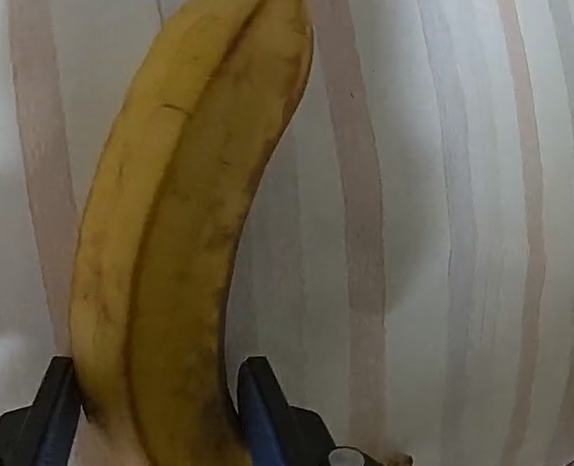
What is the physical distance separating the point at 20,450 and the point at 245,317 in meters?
0.079

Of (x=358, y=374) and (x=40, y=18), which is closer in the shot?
(x=40, y=18)

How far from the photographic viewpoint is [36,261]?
116 millimetres

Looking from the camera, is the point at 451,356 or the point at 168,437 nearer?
the point at 168,437

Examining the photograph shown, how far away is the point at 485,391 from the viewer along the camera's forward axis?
0.181m

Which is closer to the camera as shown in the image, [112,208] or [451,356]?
[112,208]

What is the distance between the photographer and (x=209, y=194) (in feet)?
0.307

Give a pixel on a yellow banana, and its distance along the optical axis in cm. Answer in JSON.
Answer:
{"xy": [184, 260], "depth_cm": 9.3}

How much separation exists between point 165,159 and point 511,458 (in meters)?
0.213

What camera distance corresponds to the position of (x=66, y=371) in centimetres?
9.5

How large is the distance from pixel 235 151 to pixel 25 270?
2.70 inches

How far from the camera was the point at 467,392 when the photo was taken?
0.580ft

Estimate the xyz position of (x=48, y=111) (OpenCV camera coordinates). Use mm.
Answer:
(-62, -33, 114)

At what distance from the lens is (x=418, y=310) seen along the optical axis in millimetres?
162

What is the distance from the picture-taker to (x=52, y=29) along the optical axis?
0.366 feet

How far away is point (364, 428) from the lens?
160 millimetres

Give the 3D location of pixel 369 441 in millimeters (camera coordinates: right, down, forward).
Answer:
(33, 74, 162)

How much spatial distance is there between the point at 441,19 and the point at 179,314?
13.7 cm
